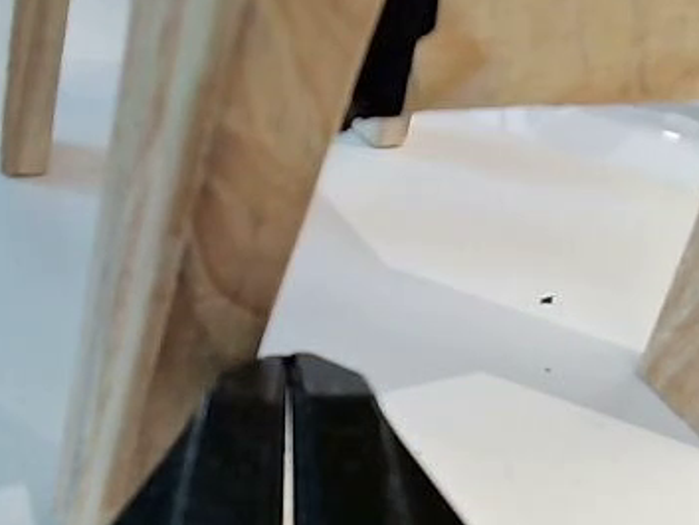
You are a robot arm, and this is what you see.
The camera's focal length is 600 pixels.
Given point (226, 262) and point (426, 323), return the one farther from the camera.
It would be point (426, 323).
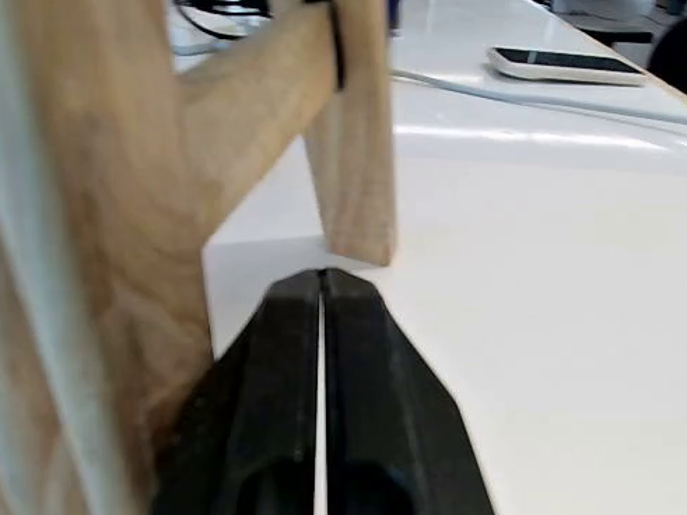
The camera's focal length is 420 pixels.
Given point (67, 342) and point (347, 31), return the one farther from the camera.
It would be point (347, 31).
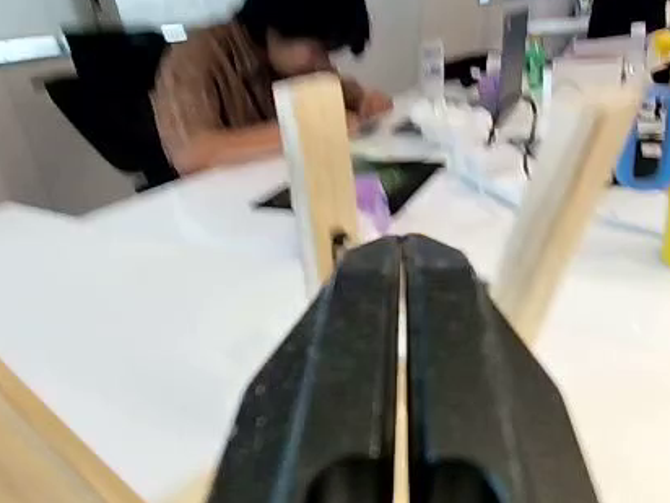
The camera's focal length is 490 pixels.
Given point (168, 121) and point (431, 192), return the one farther from the camera.
It would be point (168, 121).
